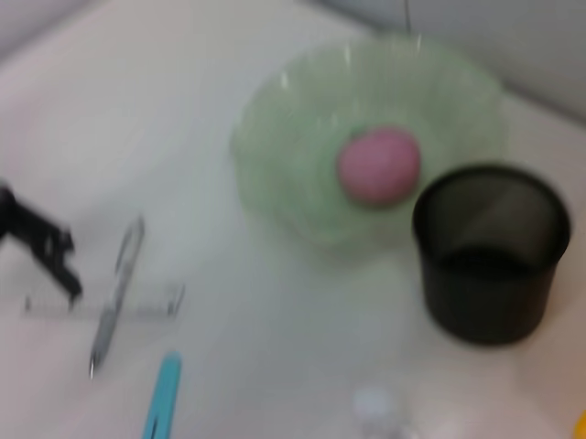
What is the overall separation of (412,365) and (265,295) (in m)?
0.123

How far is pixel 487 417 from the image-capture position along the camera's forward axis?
0.344 meters

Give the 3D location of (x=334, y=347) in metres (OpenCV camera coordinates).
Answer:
(0.025, 0.090, 0.393)

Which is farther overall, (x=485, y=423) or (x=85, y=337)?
(x=85, y=337)

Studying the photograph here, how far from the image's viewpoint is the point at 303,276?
431 millimetres

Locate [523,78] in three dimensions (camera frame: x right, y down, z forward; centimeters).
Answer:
(19.5, -12.4, 48.7)

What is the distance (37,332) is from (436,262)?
13.16 inches

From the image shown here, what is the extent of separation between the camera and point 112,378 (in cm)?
42.1

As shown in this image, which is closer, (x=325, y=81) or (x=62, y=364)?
(x=62, y=364)

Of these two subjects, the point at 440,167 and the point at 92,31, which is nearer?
the point at 440,167

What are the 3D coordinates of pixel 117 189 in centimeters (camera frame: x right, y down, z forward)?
(-17.4, -3.0, 53.5)

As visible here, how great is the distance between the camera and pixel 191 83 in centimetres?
60.1

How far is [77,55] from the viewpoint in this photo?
68.5 cm

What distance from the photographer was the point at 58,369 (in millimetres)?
437

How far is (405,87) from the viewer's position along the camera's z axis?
1.622 ft

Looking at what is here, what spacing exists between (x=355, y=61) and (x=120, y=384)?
0.334 m

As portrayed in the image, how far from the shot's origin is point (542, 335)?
364mm

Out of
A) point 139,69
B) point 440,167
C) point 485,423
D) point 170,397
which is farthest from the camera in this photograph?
point 139,69

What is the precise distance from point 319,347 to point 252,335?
0.053m

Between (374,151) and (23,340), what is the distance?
0.324 meters

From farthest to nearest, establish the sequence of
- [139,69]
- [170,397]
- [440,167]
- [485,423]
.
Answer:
1. [139,69]
2. [440,167]
3. [170,397]
4. [485,423]

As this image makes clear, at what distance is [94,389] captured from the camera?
1.376 ft

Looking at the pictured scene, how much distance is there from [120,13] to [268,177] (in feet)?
1.343
